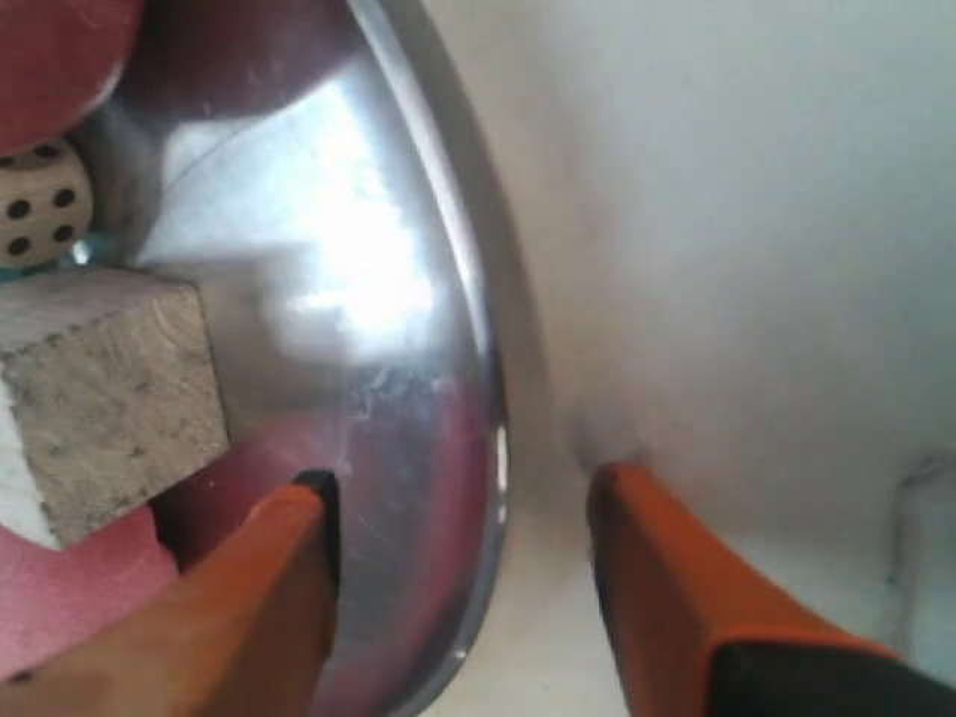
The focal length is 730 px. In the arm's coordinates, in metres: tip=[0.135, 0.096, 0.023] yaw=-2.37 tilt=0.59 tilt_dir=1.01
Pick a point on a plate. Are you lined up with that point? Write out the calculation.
Plate: at (329, 283)
Where the gripper would land: (499, 494)
Gap right in the picture ≈ -0.051 m
Gap up in the picture ≈ 0.021 m
Picture right, in the arm's axes = (cos(yaw), sin(yaw)) = (cos(-2.37), sin(-2.37)) = (-0.717, -0.697)
Picture up, in the arm's axes = (-sin(yaw), cos(yaw)) = (0.697, -0.717)
Move = gap right * picture right + gap up * picture up = -0.051 * (-0.717, -0.697) + 0.021 * (0.697, -0.717) = (0.051, 0.020) m
New position = tip + move = (0.135, 0.096) + (0.051, 0.020) = (0.186, 0.116) m
Distance to move = sqrt(0.051^2 + 0.020^2) = 0.055 m
Lined up (within 0.02 m)? 0.055 >= 0.02, so no
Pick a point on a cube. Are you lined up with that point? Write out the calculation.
Cube: at (99, 389)
Where the gripper would land: (499, 494)
Gap right in the picture ≈ -0.091 m
Gap up in the picture ≈ -0.003 m
Picture right, in the arm's axes = (cos(yaw), sin(yaw)) = (cos(-2.37), sin(-2.37)) = (-0.717, -0.697)
Picture up, in the arm's axes = (-sin(yaw), cos(yaw)) = (0.697, -0.717)
Move = gap right * picture right + gap up * picture up = -0.091 * (-0.717, -0.697) + (-0.003) * (0.697, -0.717) = (0.063, 0.066) m
New position = tip + move = (0.135, 0.096) + (0.063, 0.066) = (0.198, 0.162) m
Distance to move = sqrt(0.063^2 + 0.066^2) = 0.091 m
Lined up (within 0.02 m)? 0.091 >= 0.02, so no
